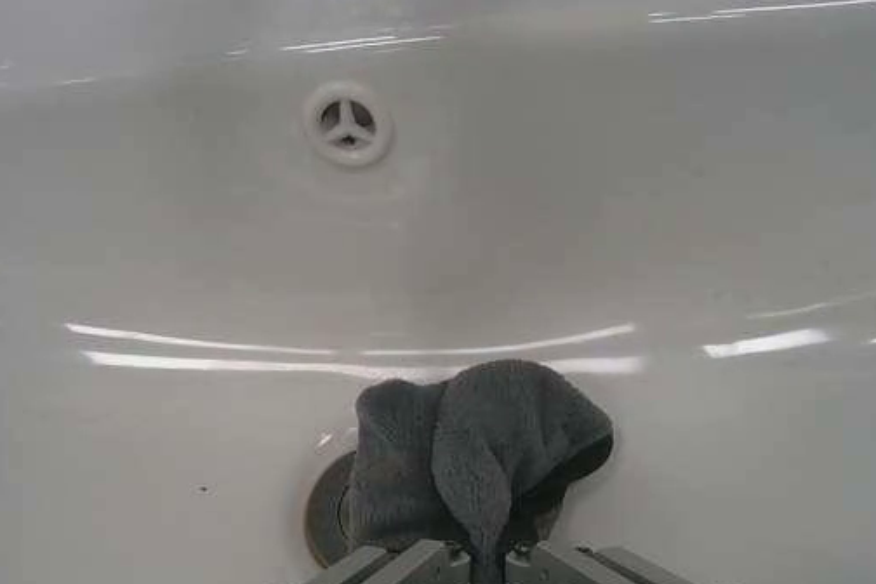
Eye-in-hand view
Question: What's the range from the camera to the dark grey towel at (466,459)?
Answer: 18.6 cm

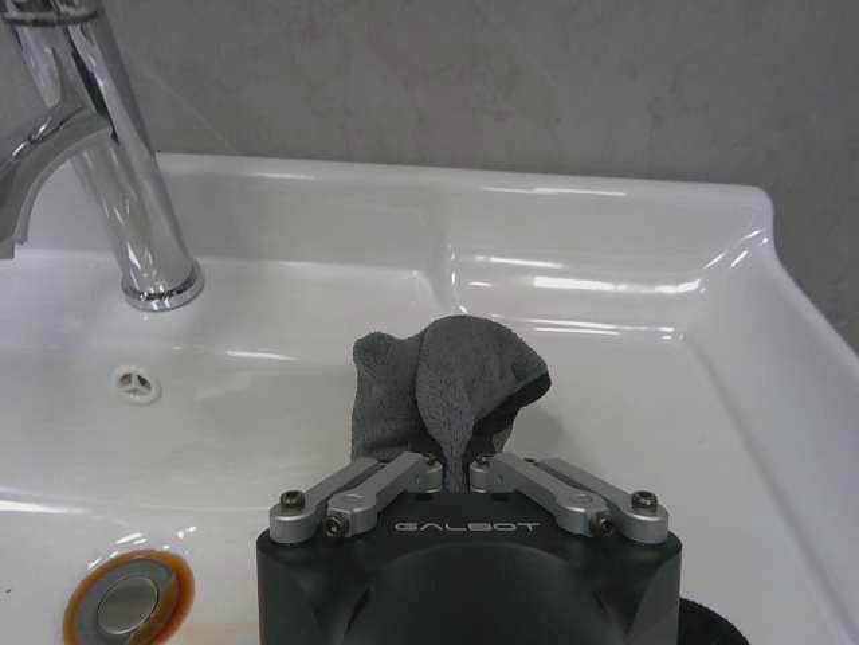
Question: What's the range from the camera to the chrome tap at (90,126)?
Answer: 25.1 cm

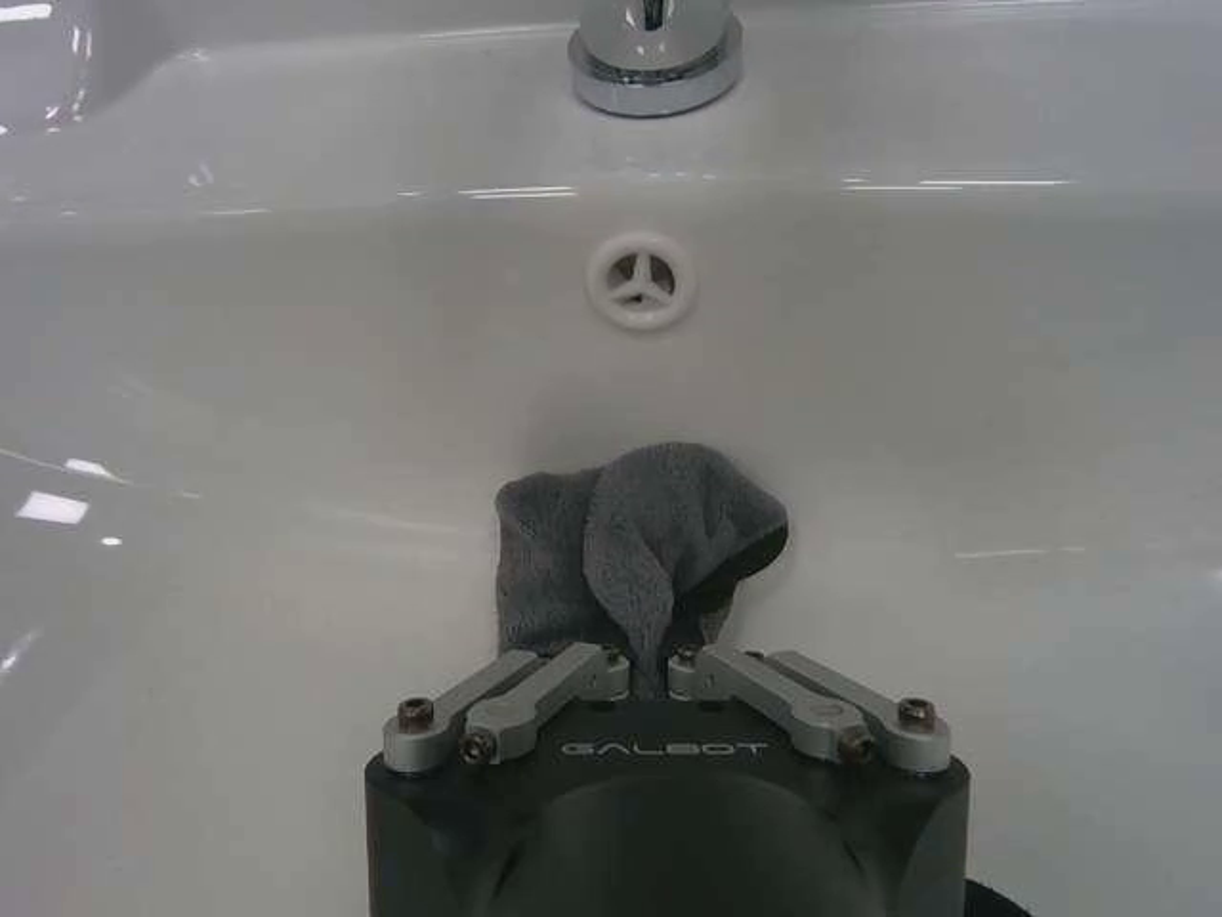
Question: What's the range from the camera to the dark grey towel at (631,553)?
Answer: 18.6 cm

